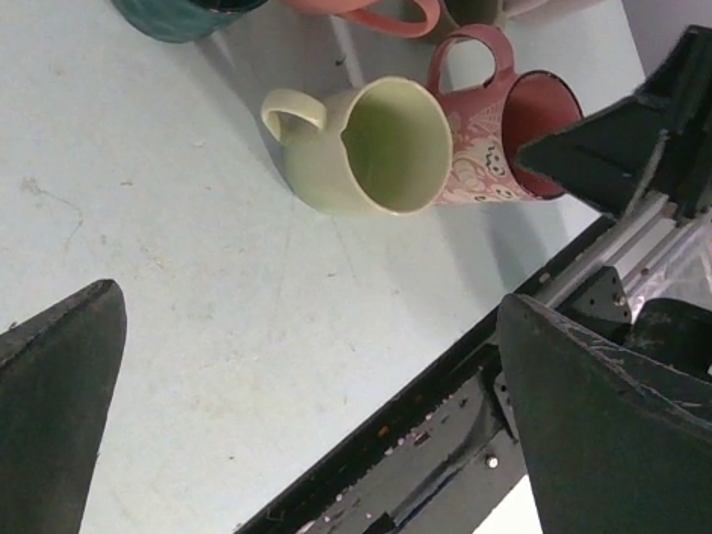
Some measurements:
depth from camera for the spot at pixel <18, 23>
[a] 35.4 inches
[b] 8.8 inches
[c] 22.2 inches
[d] 14.0 inches
[d]
The spot at pixel <700, 96> nearer to the lens than the spot at pixel <307, 208>?
[a] Yes
[b] No
[a]
distance from camera to the spot at pixel <17, 76>?
[a] 93.4 inches
[b] 26.4 inches
[c] 49.6 inches
[d] 14.0 inches
[d]
